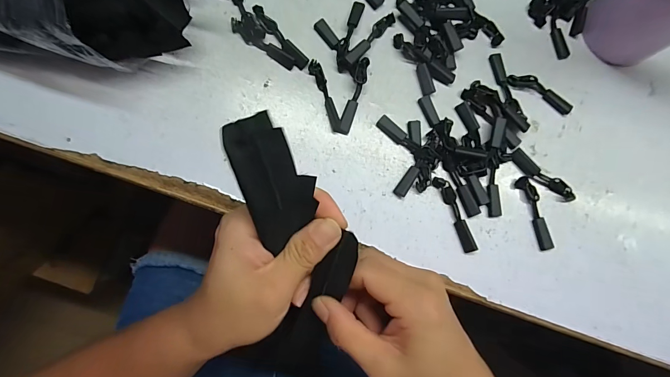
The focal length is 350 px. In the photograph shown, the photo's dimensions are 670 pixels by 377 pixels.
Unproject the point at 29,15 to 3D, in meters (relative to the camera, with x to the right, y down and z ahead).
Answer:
(-0.169, -0.096, 0.193)

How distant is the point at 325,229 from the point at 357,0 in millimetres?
193

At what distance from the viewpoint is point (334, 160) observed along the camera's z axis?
10.21 inches

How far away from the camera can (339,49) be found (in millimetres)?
265

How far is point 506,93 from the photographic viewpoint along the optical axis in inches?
10.72

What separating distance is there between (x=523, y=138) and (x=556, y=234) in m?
0.076

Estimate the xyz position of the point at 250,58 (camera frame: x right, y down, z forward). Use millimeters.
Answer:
(-64, -99, 266)

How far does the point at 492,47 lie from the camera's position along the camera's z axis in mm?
280

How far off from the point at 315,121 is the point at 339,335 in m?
0.149

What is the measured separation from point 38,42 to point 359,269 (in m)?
0.237

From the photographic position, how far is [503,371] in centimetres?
66.6

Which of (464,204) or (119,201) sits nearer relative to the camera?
(464,204)

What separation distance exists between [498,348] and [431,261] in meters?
0.553

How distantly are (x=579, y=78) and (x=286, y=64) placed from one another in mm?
233

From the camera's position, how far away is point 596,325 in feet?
0.836

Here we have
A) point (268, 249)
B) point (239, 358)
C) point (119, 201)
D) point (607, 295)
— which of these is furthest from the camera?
point (119, 201)

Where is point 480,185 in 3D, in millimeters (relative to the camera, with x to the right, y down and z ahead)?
(108, -2, 259)

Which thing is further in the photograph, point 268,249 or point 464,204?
point 464,204

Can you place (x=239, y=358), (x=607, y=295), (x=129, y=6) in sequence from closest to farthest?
(x=129, y=6), (x=607, y=295), (x=239, y=358)

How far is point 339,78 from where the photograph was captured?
26.9 cm

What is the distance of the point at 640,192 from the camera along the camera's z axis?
27.1 centimetres

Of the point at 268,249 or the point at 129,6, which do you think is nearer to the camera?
the point at 268,249

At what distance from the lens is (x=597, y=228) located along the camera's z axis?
0.264m
